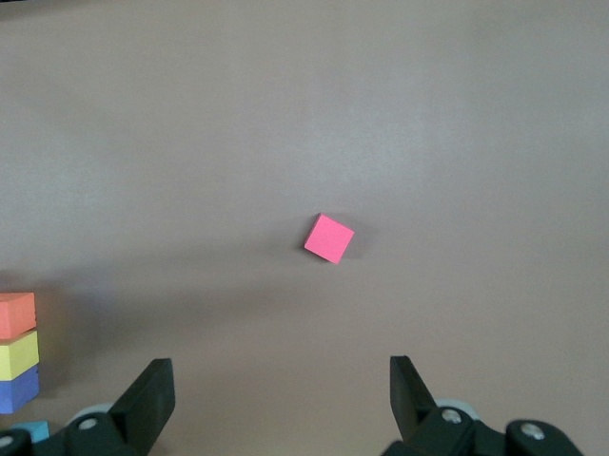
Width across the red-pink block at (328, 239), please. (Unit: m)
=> 0.059 metres
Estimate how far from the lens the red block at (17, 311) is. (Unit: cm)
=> 61.0 centimetres
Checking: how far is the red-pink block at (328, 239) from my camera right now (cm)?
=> 58.4 centimetres
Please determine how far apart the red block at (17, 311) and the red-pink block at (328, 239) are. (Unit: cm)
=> 53.2 centimetres
